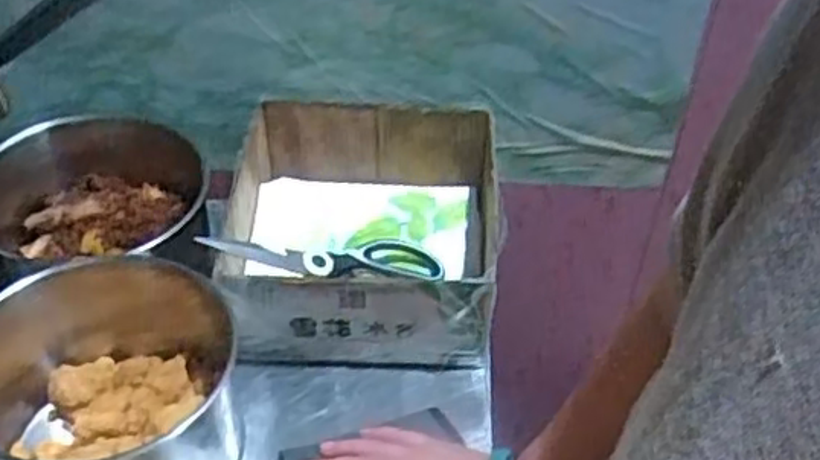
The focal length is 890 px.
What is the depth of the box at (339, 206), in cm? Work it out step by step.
Edges: (222, 234), (500, 234)
Actual span ≈ 23.0 cm
Span in the image = 500 - 222 = 278 px
Distance = focal length * actual span / span in the image = 890 * 23.0 / 278 = 73.6 cm
